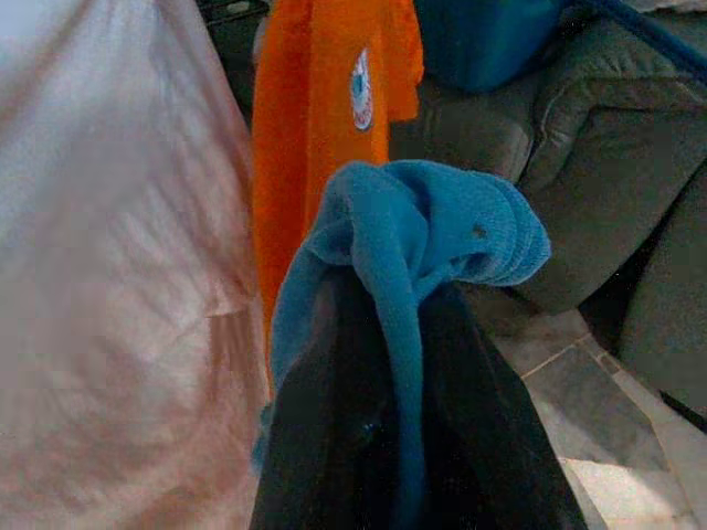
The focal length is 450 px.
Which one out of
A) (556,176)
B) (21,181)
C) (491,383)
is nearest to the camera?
(491,383)

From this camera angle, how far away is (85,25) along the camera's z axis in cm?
20.4

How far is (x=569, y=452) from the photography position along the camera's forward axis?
2.504 feet

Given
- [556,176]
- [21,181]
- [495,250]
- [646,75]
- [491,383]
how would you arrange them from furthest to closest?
[556,176]
[646,75]
[21,181]
[495,250]
[491,383]

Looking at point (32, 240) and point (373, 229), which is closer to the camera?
point (373, 229)

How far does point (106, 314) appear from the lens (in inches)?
7.54

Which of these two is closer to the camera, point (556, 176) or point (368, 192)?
point (368, 192)

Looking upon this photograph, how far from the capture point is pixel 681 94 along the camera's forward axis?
1.686ft

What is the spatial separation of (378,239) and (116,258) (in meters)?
0.18

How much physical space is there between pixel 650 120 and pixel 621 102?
0.141ft

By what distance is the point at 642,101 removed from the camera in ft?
1.79

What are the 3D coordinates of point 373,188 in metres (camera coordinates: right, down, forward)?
(0.003, -0.013, 0.077)

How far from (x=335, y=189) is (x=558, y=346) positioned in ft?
3.01

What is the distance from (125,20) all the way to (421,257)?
0.735 ft

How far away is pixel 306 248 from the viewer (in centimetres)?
9.4

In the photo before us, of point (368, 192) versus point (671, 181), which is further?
point (671, 181)

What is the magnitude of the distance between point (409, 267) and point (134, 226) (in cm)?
18.5

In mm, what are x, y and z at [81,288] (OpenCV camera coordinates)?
(-112, 11, 181)

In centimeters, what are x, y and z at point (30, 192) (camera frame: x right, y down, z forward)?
(-11.9, -2.5, 16.2)

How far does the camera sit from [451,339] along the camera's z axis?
0.219 ft

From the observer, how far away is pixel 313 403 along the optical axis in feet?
0.20

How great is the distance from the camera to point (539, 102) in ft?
2.07

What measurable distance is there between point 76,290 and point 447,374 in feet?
0.56
